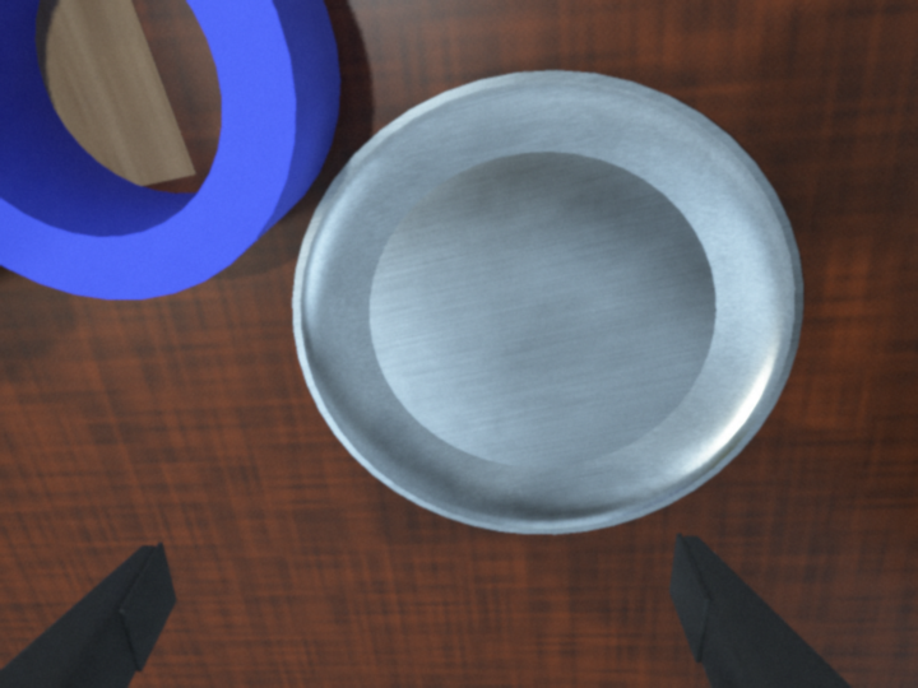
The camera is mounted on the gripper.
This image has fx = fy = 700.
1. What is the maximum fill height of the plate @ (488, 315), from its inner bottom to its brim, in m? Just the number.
0.010
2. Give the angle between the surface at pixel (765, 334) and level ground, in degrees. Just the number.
24
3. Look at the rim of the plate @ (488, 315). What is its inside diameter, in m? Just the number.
0.160
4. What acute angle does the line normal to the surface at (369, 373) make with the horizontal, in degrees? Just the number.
73
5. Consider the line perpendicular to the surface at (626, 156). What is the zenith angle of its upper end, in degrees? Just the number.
16
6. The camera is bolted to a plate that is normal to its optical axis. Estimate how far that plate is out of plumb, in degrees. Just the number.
64
